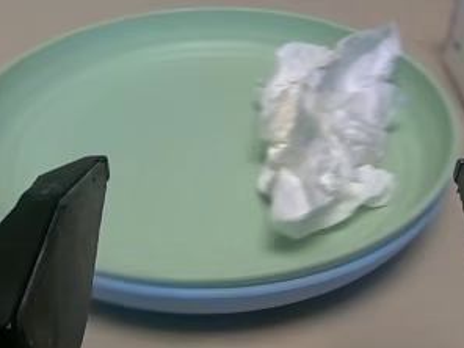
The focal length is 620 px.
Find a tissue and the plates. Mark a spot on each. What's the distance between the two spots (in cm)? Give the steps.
Tissue: pixel (326, 138), depth ≈ 19.5 cm
Plates: pixel (146, 138), depth ≈ 25.6 cm
Difference in the image plane ≈ 6.5 cm
Depth difference = 25.6 - 19.5 = 6.1 cm
Straight-line distance = √(difference in the image plane² + depth difference²) = √(6.5² + 6.1²) = 8.9 cm
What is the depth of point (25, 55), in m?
0.272
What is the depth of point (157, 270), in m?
0.187
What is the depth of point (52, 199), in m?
0.097
